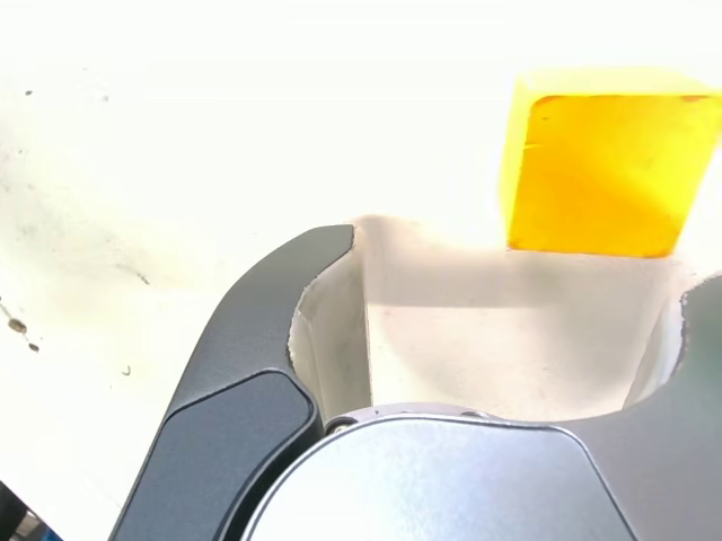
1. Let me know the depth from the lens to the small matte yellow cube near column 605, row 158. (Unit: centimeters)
10 centimeters.
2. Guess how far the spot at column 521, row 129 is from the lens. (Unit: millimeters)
That's 109 millimeters.
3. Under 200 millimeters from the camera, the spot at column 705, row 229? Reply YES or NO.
YES
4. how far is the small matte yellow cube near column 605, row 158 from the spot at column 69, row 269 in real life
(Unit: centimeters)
roughly 23 centimeters
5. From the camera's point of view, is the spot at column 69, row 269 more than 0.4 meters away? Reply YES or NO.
NO
